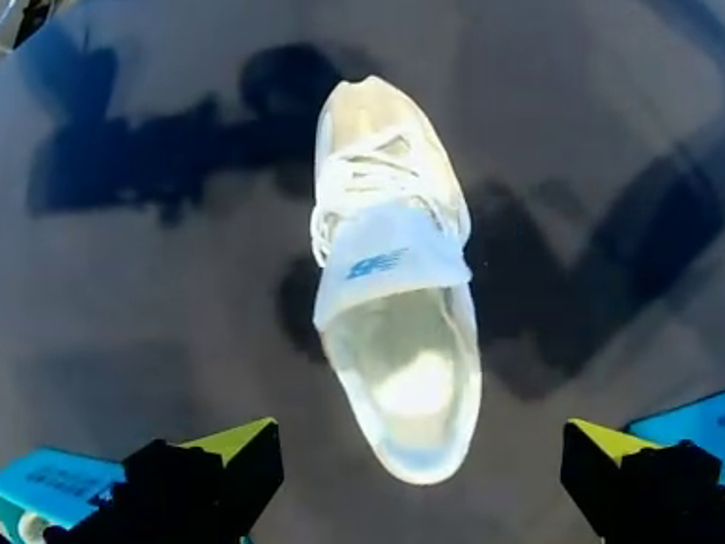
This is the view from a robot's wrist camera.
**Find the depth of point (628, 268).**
29.2 centimeters

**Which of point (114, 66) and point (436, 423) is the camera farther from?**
point (114, 66)

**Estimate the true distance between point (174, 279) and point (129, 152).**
14.8 centimeters

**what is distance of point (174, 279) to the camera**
35.0 centimeters

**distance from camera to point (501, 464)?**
31.6 centimeters

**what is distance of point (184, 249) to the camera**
34.8 centimeters

